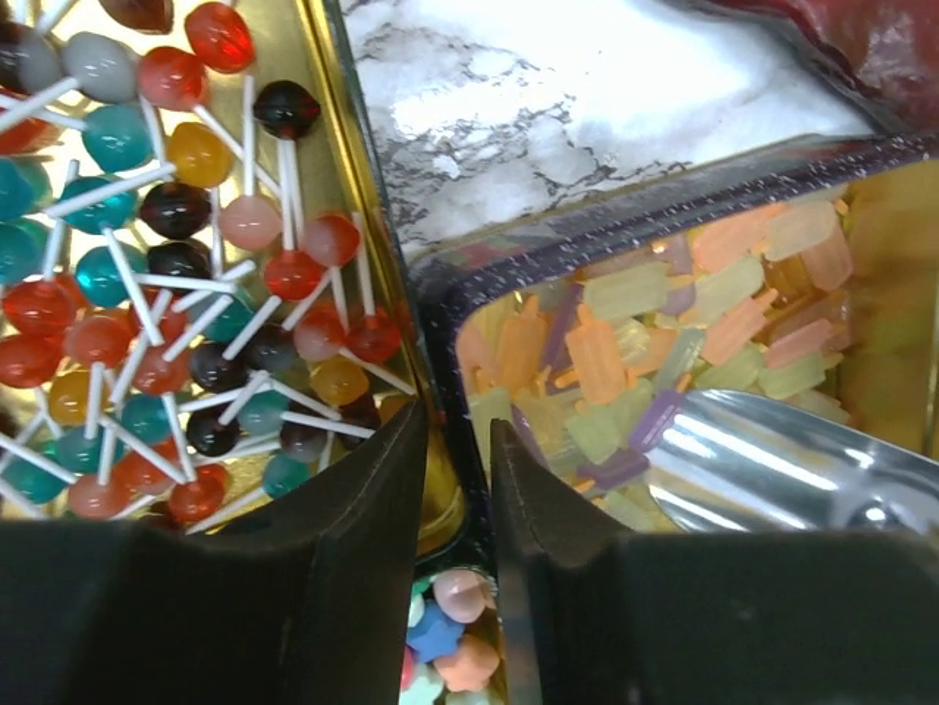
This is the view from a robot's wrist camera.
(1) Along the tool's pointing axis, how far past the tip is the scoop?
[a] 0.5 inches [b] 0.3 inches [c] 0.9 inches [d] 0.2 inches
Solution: [c]
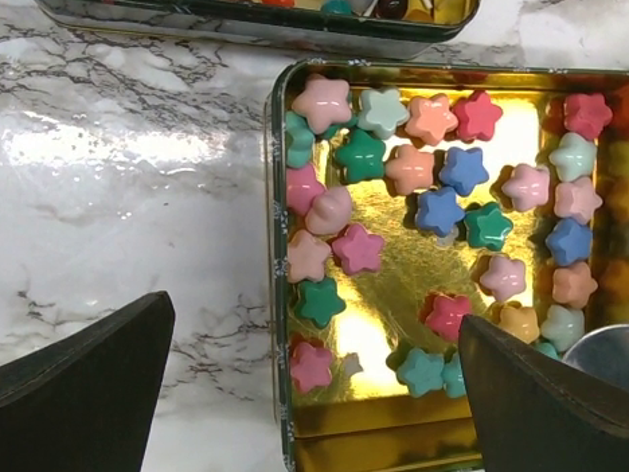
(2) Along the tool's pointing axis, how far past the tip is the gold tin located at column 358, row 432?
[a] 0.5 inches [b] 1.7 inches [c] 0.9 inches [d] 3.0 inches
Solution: [c]
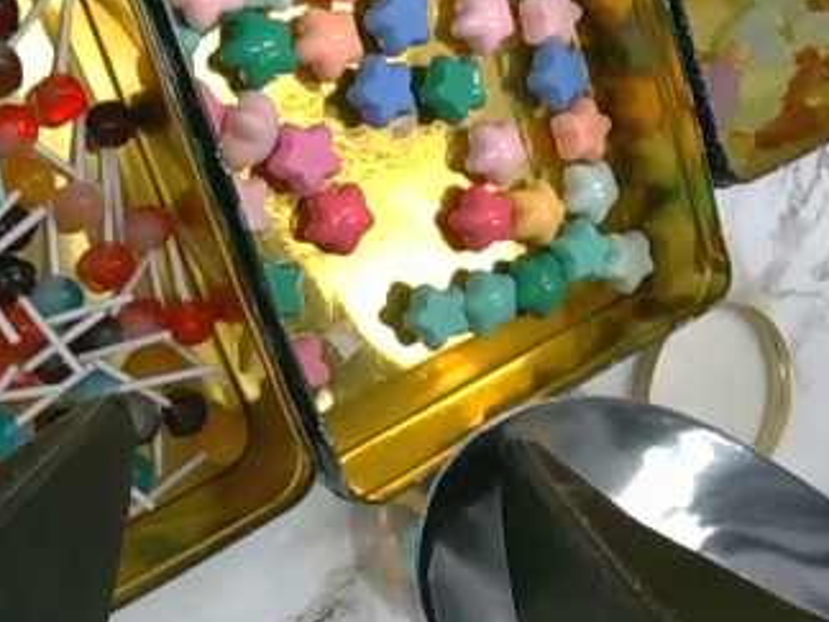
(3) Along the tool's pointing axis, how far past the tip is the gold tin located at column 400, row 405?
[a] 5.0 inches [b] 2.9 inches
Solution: [a]
